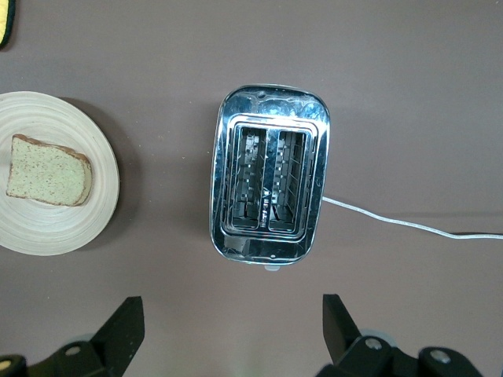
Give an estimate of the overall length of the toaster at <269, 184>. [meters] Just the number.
0.247

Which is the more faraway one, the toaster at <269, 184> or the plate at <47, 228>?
plate

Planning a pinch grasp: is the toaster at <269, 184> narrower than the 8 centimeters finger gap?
No.

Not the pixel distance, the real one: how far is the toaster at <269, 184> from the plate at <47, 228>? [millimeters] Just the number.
470

